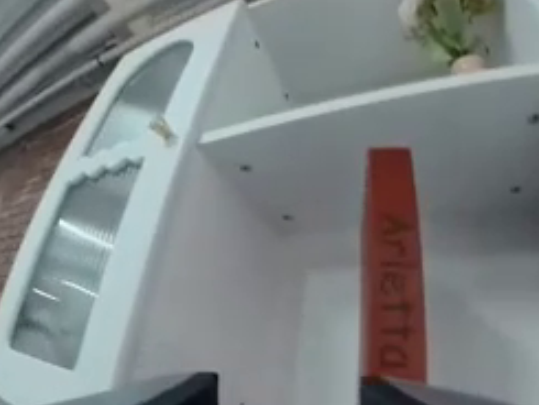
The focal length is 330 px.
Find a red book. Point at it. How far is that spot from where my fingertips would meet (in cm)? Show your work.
Where the fingertips would meet: pixel (264, 360), depth ≈ 10.7 cm
Red book: pixel (390, 274), depth ≈ 22.2 cm
Ahead = object depth - fingertip depth = 22.2 - 10.7 = 11.5 cm
Right of the fingertips ≈ 8.0 cm
Down from the fingertips ≈ -0.5 cm
Straight-line distance = √(ahead² + right² + down²) = √(11.5² + 8.0² + (-0.5)²) = 14.0 cm
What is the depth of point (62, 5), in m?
1.177
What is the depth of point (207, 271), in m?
0.371
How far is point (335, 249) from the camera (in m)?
0.513
